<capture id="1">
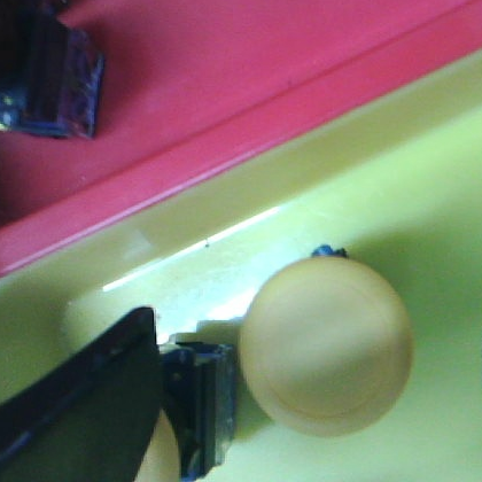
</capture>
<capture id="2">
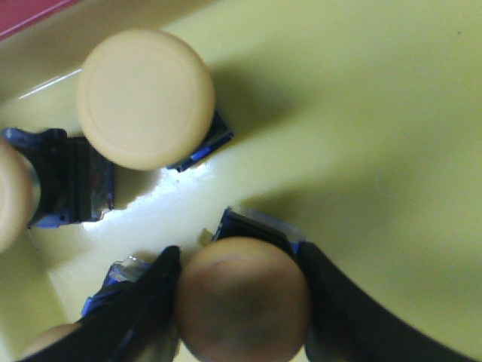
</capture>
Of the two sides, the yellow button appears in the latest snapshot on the left.
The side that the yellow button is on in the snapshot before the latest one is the right.
